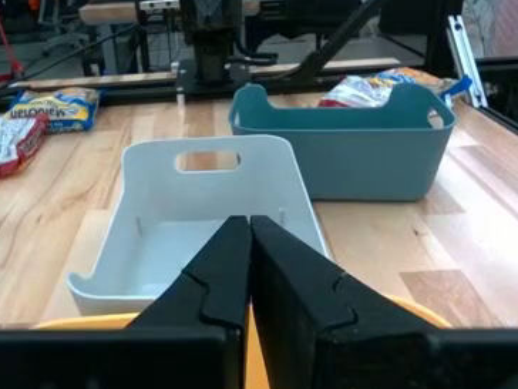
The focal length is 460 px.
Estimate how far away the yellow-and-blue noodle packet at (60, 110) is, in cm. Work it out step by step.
Physical span ~ 12.0 cm
Opposite edges: (10, 110), (96, 110)
Span in pixels = 96 - 10 = 86 px
Depth = focal length * physical span / span in pixels = 460 * 12.0 / 86 = 64.2 cm
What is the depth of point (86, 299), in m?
0.251
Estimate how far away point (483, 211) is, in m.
0.413
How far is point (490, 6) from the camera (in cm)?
341.8
